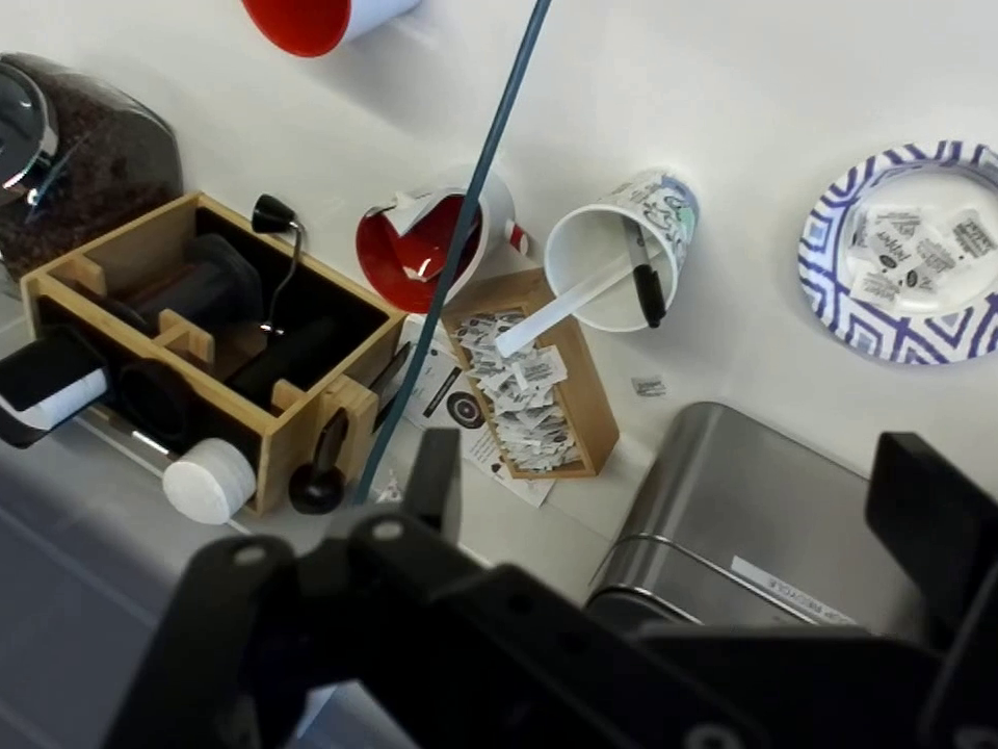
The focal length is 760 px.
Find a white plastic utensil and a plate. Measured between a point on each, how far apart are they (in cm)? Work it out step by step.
White plastic utensil: pixel (618, 272), depth ≈ 50.3 cm
Plate: pixel (950, 175), depth ≈ 46.6 cm
Offset across the image ≈ 20.5 cm
Depth offset = 50.3 − 46.6 = 3.7 cm
Total distance = √(offset across the image² + depth offset²) = √(20.5² + 3.7²) = 20.8 cm
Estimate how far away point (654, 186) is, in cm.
51.0
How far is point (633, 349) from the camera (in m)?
0.642
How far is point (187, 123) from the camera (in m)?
0.728
